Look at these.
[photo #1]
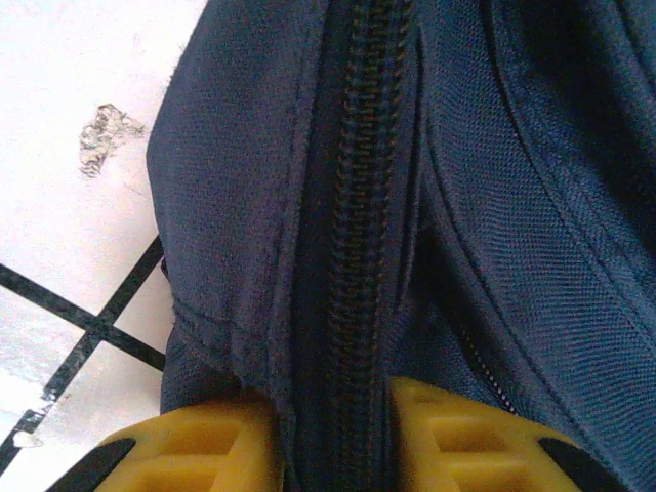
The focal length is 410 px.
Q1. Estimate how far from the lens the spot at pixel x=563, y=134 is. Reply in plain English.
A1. I'd estimate 128 mm.

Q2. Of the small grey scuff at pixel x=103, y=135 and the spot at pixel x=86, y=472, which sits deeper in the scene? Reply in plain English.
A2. The more distant is the small grey scuff at pixel x=103, y=135.

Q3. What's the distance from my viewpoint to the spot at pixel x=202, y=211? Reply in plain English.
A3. 74 mm, roughly.

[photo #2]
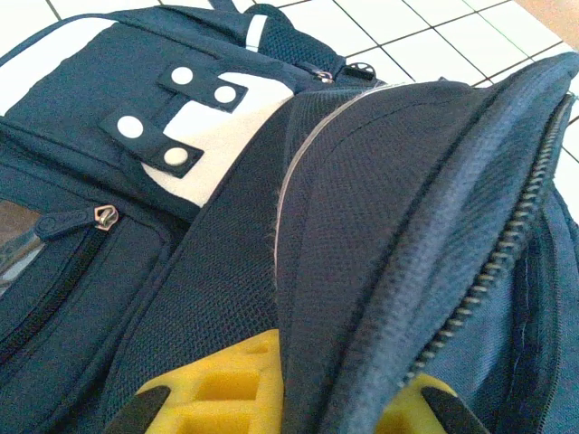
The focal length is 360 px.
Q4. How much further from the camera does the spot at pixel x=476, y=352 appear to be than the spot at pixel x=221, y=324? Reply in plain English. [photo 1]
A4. Something like 42 mm.

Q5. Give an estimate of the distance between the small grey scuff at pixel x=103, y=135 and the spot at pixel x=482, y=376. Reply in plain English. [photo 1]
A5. That's roughly 117 mm.

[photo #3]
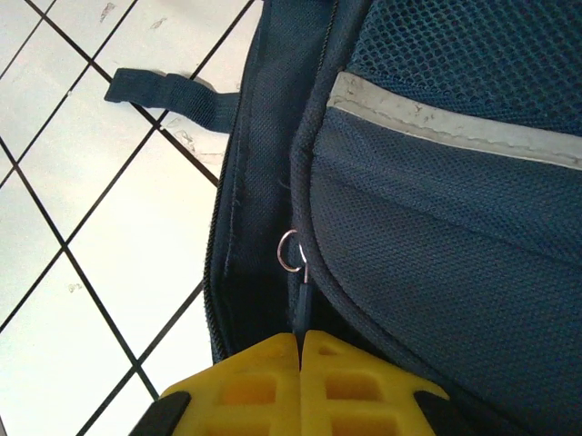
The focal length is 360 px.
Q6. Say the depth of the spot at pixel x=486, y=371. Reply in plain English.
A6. 71 mm or so.

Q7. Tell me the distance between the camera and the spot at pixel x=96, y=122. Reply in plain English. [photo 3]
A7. It's 248 mm away.

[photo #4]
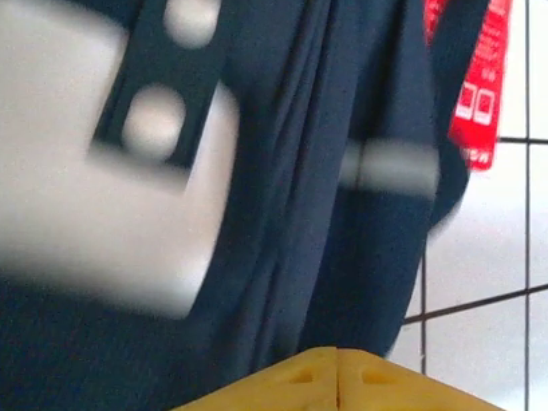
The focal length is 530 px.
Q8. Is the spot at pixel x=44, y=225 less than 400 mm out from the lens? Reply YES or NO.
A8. YES

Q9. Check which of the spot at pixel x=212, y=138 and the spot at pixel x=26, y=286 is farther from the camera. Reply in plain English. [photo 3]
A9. The spot at pixel x=26, y=286, I'd say.

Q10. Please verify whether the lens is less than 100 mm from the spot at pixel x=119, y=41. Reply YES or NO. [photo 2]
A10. NO

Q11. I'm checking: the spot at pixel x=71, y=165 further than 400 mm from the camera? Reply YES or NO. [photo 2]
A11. NO

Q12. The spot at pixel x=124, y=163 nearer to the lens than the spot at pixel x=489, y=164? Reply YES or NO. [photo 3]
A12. NO

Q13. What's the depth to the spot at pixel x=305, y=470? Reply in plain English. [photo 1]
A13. Looks like 72 mm.

